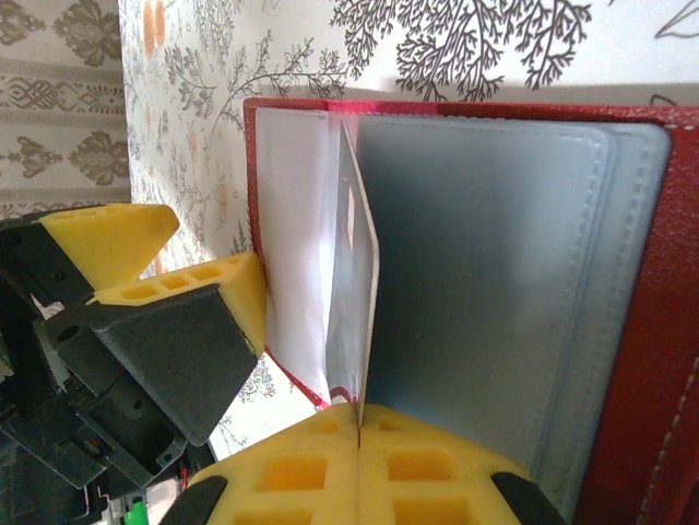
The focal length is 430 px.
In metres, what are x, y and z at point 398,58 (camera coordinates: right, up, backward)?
(0.011, 0.049, -0.103)

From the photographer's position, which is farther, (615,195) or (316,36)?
(316,36)

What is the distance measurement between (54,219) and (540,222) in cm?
22.0

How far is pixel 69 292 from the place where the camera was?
0.21 m

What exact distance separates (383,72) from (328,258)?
2.16 inches

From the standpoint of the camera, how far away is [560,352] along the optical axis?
72 mm

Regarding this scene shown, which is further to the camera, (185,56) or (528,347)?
(185,56)

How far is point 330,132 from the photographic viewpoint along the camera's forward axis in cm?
11.9

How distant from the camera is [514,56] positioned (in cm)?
7.7

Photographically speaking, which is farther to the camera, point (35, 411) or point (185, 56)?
point (185, 56)

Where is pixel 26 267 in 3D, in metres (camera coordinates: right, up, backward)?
(-0.153, -0.002, -0.198)

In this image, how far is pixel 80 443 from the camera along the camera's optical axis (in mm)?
142

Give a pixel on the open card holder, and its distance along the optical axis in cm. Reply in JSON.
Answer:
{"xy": [644, 328], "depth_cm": 6.2}

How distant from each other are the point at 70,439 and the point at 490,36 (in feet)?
0.55

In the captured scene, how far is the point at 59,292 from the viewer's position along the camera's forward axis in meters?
0.21

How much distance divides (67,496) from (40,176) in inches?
14.92

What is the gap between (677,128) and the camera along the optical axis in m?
0.06

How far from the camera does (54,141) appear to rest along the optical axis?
1.630 feet
